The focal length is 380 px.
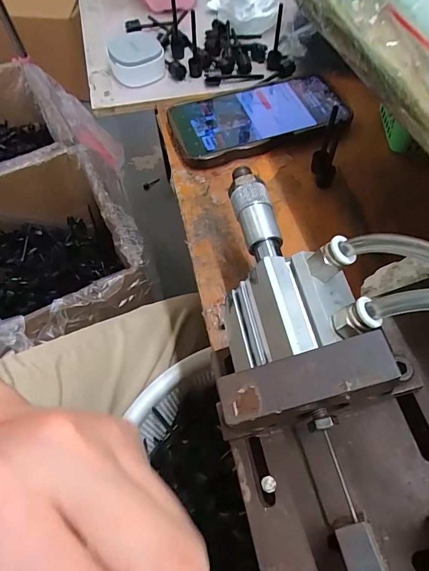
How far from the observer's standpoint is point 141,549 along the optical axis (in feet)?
0.306

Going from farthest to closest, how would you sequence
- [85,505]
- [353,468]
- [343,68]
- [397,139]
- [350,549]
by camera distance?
[343,68], [397,139], [353,468], [350,549], [85,505]

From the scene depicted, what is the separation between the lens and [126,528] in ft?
0.313

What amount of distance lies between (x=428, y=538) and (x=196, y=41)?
1.441 feet

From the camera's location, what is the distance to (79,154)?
2.368 ft

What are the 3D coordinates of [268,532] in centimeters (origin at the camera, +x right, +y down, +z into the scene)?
(2.7, 12.3, 19.6)

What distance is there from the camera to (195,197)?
32.7 cm

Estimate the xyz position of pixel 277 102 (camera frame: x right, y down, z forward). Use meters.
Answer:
(0.061, -0.177, 0.362)

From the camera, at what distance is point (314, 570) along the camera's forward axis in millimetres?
186

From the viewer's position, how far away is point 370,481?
0.630ft

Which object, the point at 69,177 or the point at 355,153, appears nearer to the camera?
the point at 355,153

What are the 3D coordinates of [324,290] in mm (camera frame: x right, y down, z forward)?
(52, 2, 181)

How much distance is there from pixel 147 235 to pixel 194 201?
39.67 inches

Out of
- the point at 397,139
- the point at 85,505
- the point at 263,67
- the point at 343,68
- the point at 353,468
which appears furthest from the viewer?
the point at 263,67

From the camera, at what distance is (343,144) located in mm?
354

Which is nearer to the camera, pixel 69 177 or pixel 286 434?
pixel 286 434

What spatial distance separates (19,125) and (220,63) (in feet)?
2.515

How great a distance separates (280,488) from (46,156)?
70.3cm

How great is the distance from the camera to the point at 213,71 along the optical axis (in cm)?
39.2

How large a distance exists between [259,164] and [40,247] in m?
0.574

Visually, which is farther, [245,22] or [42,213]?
[42,213]

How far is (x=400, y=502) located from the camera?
0.185 meters

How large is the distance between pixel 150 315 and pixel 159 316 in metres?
0.012
